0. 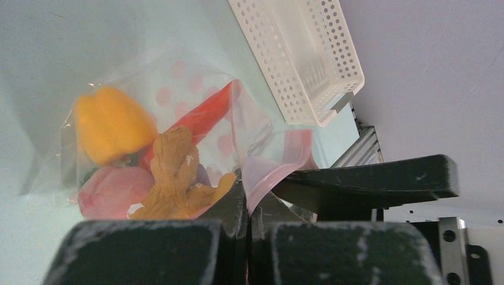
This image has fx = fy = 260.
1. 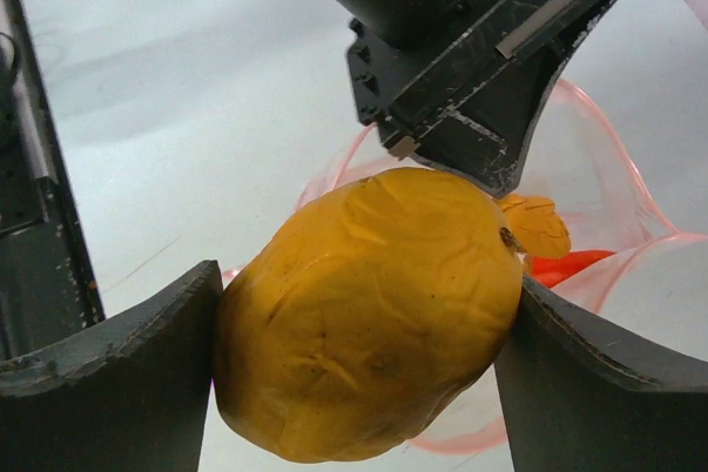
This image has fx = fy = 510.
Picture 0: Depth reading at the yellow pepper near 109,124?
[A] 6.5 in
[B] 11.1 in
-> B
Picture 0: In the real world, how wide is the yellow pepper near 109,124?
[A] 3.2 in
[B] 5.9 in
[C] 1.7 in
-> A
